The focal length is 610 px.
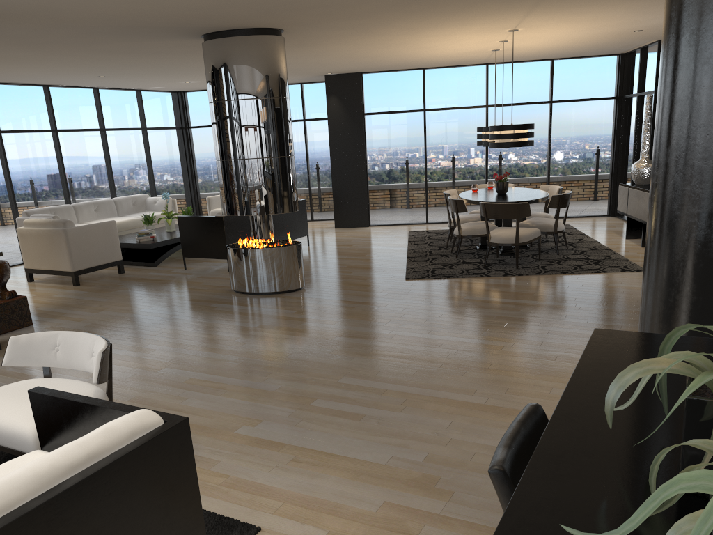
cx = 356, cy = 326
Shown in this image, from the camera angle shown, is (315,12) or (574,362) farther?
(315,12)

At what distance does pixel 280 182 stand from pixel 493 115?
5861 mm

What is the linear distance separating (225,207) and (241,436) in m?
3.83

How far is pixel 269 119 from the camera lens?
6.38 meters

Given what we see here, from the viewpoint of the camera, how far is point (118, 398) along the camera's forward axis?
4269 mm

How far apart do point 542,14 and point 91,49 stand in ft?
16.0

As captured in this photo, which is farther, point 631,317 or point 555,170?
point 555,170

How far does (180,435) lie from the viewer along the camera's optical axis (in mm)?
2097

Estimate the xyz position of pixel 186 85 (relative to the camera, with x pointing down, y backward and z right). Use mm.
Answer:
(-4455, -11364, -3135)

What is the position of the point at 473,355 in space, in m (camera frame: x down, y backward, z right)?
(0.22, -4.68, 0.89)

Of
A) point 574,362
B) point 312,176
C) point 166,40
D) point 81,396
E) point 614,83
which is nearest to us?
point 81,396

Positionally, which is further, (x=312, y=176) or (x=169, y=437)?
(x=312, y=176)

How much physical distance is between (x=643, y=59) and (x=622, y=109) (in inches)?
40.6

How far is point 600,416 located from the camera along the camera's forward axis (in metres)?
1.25

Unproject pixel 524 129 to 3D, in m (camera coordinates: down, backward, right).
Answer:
(-2.35, -7.31, 2.00)

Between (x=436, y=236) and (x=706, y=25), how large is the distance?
785 cm

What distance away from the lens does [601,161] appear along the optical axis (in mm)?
10971

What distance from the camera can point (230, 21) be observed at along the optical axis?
18.8 feet

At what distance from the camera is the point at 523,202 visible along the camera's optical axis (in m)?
7.63

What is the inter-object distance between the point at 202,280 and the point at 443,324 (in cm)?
371

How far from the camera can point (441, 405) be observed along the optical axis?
386 cm

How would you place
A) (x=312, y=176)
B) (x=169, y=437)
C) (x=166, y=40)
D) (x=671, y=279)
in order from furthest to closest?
1. (x=312, y=176)
2. (x=166, y=40)
3. (x=671, y=279)
4. (x=169, y=437)

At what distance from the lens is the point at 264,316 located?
6.08 meters
